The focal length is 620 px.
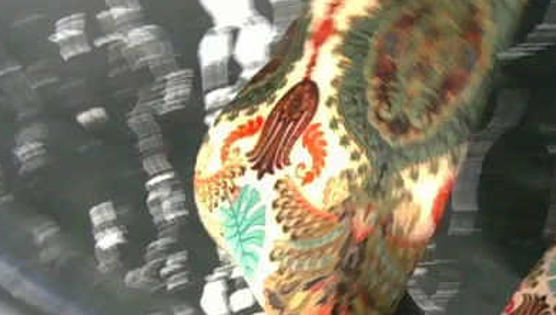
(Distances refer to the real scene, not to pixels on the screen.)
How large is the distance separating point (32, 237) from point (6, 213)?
0.02 metres

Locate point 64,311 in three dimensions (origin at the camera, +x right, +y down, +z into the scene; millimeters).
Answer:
(-127, 94, 390)

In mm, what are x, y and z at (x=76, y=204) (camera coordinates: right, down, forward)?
(-93, 23, 309)

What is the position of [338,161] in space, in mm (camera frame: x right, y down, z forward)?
(9, 1, 95)

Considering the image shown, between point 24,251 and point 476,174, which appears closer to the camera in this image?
point 476,174

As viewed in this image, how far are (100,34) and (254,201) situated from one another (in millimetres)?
156

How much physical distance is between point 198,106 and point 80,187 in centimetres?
10.1

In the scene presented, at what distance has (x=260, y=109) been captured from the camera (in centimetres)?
10.1

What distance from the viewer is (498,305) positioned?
194 millimetres

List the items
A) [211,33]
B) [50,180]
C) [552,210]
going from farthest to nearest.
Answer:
1. [50,180]
2. [211,33]
3. [552,210]

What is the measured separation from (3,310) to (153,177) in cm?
24.2

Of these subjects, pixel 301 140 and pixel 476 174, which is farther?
pixel 476 174

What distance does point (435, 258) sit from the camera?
7.85 inches

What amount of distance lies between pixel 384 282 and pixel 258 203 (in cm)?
2.7

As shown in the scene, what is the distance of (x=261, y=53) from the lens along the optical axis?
19.7cm

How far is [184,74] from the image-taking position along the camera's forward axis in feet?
0.73

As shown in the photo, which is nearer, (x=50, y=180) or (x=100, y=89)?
(x=100, y=89)

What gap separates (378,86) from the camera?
0.10 metres

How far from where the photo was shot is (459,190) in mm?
180

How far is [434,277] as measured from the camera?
0.20 m

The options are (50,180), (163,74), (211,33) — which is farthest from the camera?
(50,180)

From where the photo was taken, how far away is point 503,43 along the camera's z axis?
0.12 m
